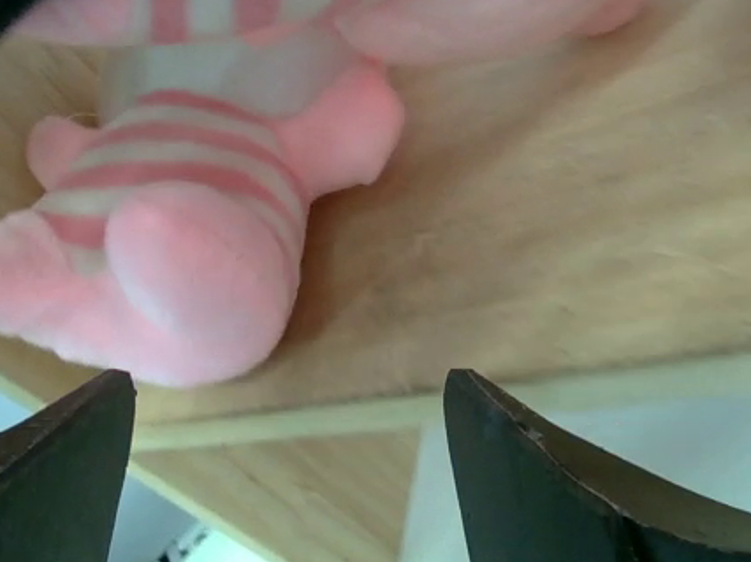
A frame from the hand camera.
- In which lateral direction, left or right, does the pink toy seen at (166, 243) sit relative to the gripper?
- Easy: left.
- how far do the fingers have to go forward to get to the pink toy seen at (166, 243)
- 31 millimeters from the fingertips.
